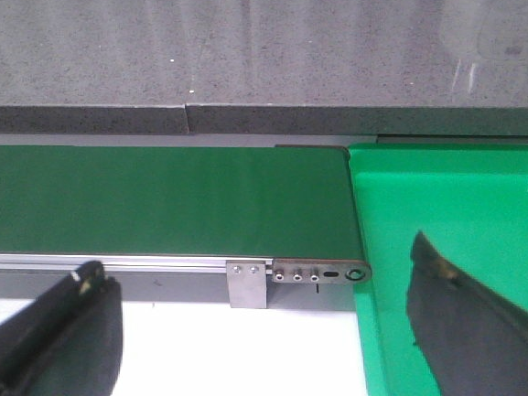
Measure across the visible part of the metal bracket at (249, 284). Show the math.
Physical size ≈ 3.3 cm
Endpoints: (228, 284), (265, 284)
Size in pixels = 265 − 228 = 37 px
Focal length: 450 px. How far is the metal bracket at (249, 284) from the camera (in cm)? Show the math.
Depth = focal length × physical size / size in pixels = 450 × 3.3 / 37 = 40.1 cm
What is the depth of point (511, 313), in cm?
8.2
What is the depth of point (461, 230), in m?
0.481
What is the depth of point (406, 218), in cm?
49.8
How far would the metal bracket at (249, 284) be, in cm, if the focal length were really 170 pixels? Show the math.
Depth = focal length × physical size / size in pixels = 170 × 3.3 / 37 = 15.2 cm
